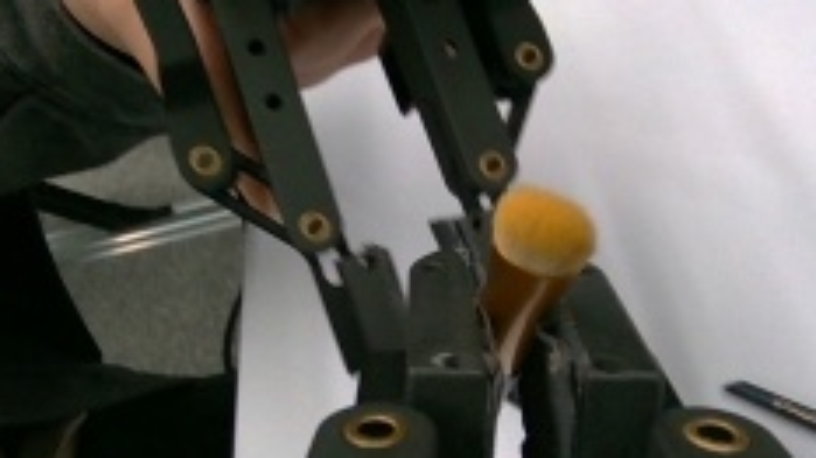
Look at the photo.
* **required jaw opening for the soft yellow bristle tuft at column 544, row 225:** 0.011 m.
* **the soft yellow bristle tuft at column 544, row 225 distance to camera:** 0.083 m.
